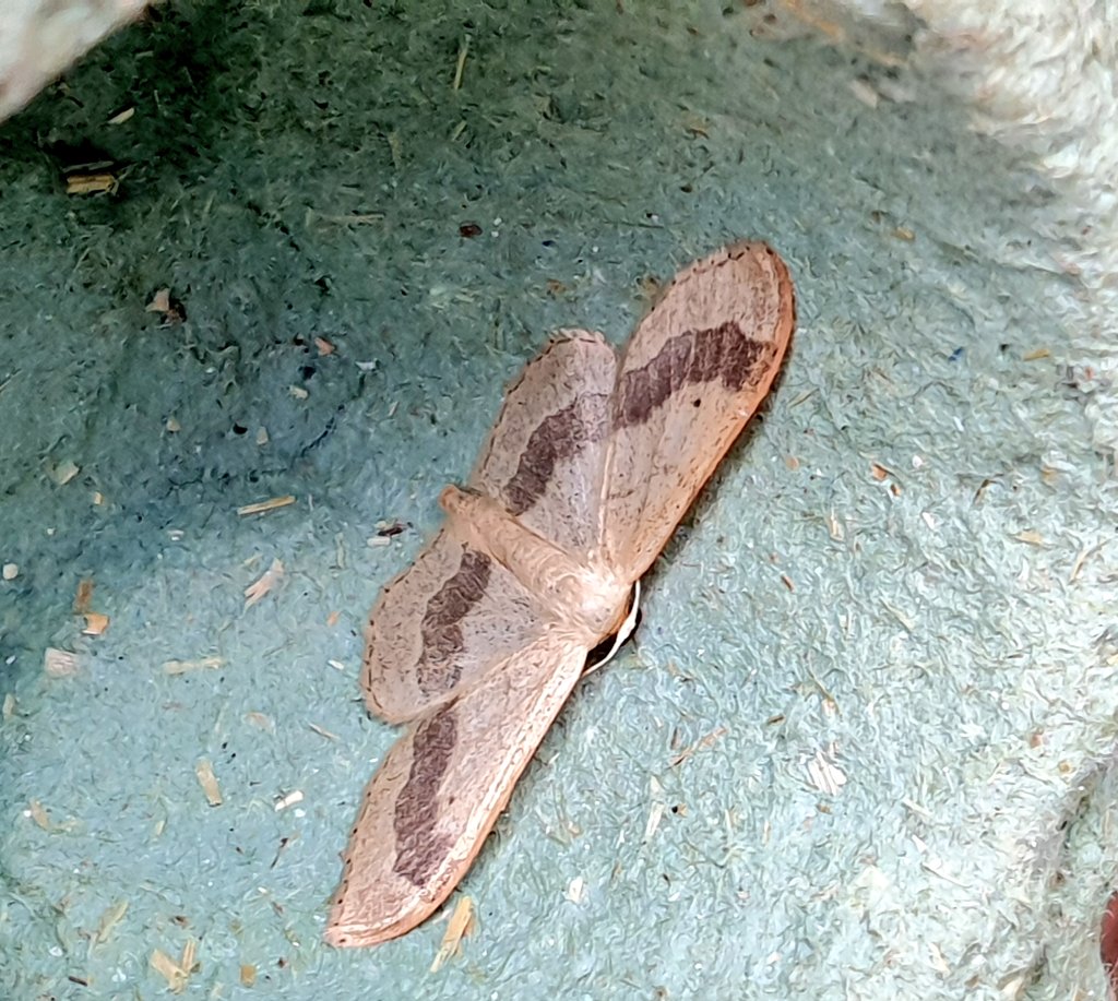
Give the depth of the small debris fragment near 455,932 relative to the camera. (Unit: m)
0.058
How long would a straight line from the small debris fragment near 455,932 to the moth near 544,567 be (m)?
0.012
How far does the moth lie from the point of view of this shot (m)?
0.060
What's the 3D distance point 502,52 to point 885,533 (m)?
0.018
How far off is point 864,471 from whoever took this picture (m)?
0.052
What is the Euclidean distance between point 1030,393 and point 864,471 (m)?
0.006
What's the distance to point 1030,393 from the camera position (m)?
0.047
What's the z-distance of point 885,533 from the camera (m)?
0.051
